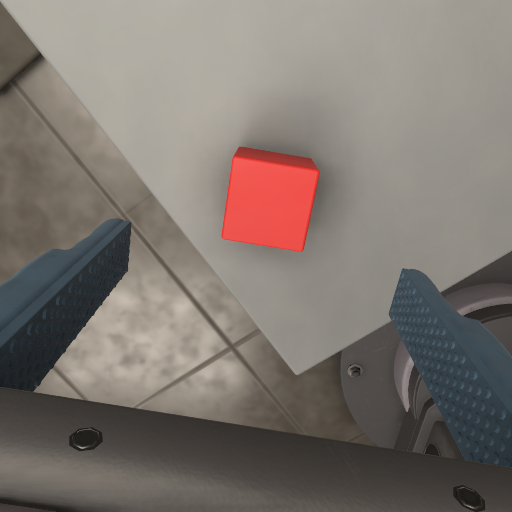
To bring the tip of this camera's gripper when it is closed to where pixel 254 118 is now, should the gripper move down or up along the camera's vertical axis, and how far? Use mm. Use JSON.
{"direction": "up", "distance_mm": 95}

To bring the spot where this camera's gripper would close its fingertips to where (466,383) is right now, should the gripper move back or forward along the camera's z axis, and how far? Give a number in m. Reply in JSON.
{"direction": "back", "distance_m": 0.074}

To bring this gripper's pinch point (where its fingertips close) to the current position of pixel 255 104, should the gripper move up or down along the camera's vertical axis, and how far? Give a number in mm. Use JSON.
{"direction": "up", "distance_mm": 103}

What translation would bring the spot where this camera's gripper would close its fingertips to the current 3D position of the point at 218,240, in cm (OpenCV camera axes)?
(-3.0, -1.7, 11.8)

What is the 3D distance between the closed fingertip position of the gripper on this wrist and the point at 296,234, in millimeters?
68

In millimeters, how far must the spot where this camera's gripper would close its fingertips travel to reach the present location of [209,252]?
126

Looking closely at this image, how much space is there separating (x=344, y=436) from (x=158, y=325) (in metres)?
0.420

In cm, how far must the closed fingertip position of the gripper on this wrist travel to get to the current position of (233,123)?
13.0

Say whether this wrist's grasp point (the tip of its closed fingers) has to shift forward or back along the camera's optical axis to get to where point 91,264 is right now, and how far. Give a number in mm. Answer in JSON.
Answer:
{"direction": "back", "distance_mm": 52}

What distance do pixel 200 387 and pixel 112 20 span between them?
0.704 m

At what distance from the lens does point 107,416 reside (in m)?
0.073

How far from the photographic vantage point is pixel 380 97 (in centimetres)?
29.1

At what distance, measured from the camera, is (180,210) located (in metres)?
0.319

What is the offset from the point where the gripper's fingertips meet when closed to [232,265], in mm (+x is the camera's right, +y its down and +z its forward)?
(-20, 1, 124)

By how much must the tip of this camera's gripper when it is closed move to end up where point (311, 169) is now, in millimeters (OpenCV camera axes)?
(28, -55, 50)

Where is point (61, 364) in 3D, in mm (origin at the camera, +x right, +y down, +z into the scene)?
(-362, 202, 856)

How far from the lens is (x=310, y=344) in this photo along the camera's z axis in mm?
352

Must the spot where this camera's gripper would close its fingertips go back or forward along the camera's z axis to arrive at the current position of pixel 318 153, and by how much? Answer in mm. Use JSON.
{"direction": "forward", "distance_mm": 96}

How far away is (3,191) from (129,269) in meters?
0.236

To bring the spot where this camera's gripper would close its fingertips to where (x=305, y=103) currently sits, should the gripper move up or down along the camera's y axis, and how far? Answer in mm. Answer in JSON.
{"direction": "up", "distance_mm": 103}
